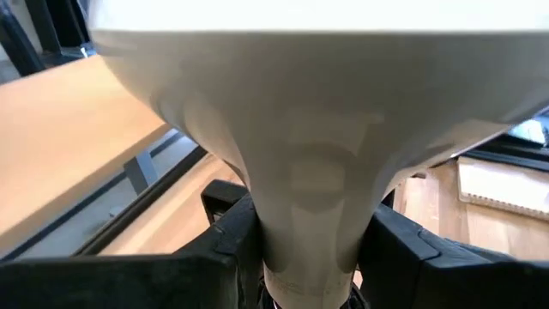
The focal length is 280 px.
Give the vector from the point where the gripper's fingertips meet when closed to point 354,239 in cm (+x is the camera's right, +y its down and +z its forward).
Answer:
(1.2, 0.4, -3.1)

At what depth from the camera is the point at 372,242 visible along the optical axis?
0.078 metres

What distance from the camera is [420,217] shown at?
17.90 inches

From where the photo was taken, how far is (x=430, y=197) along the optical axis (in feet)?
1.616

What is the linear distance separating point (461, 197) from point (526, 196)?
10.2 cm

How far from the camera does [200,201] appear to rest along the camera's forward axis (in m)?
0.507

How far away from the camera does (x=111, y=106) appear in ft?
2.348

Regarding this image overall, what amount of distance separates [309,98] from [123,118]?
28.12 inches

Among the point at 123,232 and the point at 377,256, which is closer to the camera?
the point at 377,256

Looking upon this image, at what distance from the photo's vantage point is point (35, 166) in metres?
0.506

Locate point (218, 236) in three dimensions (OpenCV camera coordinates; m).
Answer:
(-0.015, 0.020, 0.069)

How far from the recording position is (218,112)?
0.054 metres

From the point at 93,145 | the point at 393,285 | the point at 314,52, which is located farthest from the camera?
the point at 93,145

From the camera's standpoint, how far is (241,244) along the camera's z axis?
6.6 cm

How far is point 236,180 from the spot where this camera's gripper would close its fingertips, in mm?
447

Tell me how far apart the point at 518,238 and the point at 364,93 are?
531mm

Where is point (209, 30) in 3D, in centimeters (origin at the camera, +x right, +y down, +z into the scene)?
(-1.1, -2.0, 4.3)

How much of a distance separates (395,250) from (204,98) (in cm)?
5.5

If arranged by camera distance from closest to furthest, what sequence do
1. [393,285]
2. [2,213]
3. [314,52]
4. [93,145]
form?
[314,52]
[393,285]
[2,213]
[93,145]

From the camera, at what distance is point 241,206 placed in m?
0.089

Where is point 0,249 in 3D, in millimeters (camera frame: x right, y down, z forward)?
(-385, 129, 383)

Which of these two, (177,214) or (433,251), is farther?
(177,214)

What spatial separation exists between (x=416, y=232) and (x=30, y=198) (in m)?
0.567

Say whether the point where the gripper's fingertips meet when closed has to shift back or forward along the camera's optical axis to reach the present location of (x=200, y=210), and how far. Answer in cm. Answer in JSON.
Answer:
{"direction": "forward", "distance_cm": 37.8}

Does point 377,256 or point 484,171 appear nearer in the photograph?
point 377,256

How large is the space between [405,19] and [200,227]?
46.4cm

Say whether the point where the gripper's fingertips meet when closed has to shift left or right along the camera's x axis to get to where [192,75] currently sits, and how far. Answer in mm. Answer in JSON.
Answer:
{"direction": "left", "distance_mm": 25}
